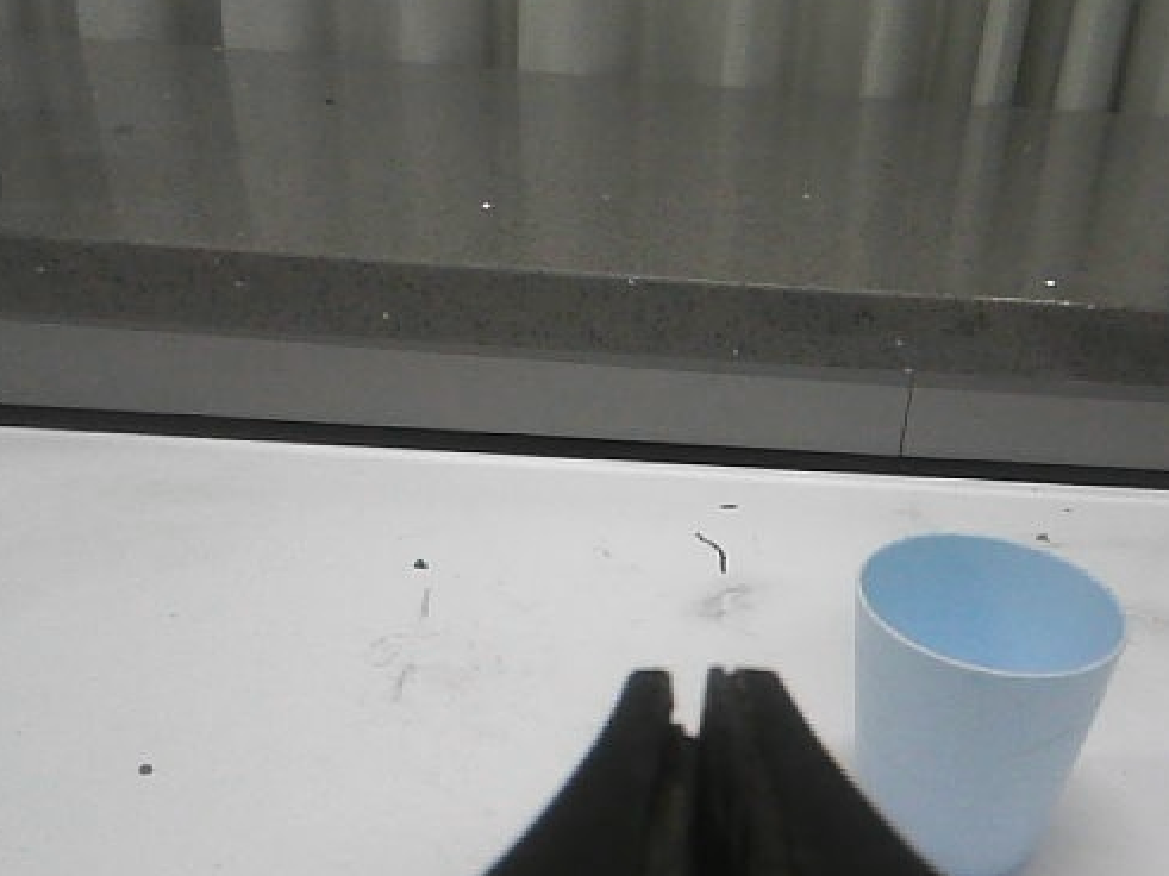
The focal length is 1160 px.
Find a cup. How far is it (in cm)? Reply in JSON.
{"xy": [989, 641], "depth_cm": 37.1}
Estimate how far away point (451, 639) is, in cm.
43.7
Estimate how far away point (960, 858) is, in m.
0.336
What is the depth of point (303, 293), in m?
0.548
